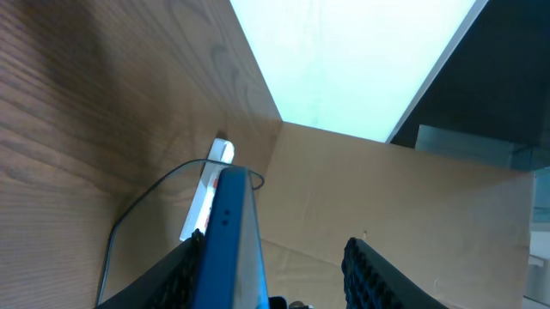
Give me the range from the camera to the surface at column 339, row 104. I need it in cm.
74.3 centimetres
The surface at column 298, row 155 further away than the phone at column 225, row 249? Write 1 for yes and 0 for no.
1
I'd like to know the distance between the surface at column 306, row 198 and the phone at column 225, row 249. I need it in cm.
85.0 centimetres
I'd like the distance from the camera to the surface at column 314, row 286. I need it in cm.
81.9 centimetres
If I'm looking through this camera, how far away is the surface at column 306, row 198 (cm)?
90.3 centimetres
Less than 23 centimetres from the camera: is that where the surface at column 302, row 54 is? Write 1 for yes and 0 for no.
0
